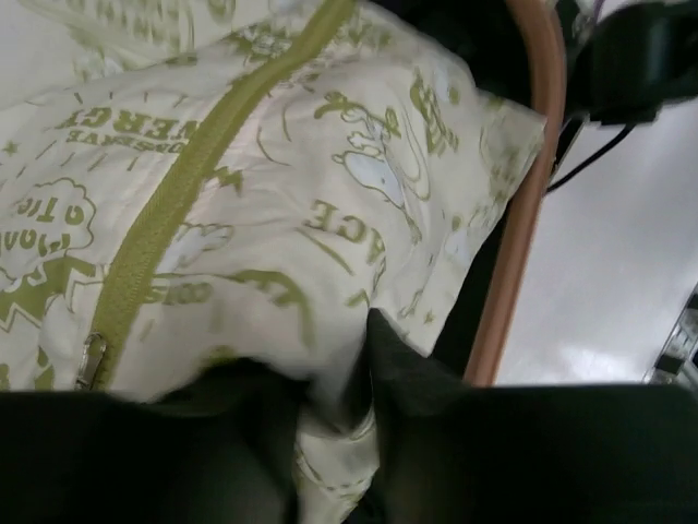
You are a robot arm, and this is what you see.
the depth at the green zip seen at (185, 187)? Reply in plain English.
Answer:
Roughly 14.7cm.
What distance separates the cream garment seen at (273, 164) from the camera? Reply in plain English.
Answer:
15.1cm from the camera.
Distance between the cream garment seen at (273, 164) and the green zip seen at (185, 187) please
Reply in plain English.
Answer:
Roughly 3.1cm in a straight line.
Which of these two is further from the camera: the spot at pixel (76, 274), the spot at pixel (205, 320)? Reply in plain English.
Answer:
That's the spot at pixel (76, 274).
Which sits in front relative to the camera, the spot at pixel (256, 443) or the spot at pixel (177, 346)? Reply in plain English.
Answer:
That would be the spot at pixel (256, 443).
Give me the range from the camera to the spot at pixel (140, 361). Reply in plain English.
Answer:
That's 12.2cm.
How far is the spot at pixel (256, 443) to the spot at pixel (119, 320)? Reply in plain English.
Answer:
Best guess: 7.8cm.
